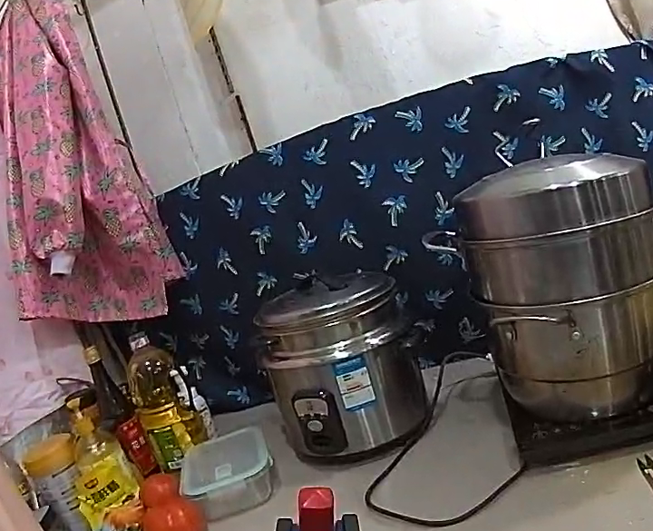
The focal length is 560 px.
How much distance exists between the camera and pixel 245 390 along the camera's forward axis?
1.237 meters

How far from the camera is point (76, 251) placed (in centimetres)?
97.1

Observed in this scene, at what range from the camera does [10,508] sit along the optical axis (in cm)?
53.2

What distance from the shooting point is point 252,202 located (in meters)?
1.095

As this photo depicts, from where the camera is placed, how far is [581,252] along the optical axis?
2.007ft

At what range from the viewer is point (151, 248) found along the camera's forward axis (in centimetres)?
107.4

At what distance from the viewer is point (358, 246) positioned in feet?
3.501

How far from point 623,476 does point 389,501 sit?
0.315 m

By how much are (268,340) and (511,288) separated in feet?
1.251

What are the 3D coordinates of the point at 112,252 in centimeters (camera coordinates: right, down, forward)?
(-42.4, -3.9, 107.6)

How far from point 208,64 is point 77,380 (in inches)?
28.58

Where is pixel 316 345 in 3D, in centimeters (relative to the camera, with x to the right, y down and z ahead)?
(-1.4, 11.7, 82.2)

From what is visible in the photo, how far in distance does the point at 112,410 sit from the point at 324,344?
0.457 meters

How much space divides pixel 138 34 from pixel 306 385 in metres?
0.915

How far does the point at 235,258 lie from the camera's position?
3.717 feet

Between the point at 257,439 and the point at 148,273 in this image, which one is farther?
the point at 148,273

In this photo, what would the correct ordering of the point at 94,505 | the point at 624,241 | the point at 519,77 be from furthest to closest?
the point at 519,77
the point at 94,505
the point at 624,241

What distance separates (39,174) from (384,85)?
0.683 m

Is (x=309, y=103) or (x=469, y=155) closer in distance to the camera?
(x=469, y=155)

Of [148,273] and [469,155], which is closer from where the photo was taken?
[469,155]

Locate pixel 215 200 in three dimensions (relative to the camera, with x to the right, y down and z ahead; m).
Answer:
(-0.219, -0.136, 1.113)

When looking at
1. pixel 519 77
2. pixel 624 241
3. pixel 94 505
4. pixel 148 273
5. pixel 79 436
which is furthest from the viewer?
pixel 148 273

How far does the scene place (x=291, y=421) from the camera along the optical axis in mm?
854
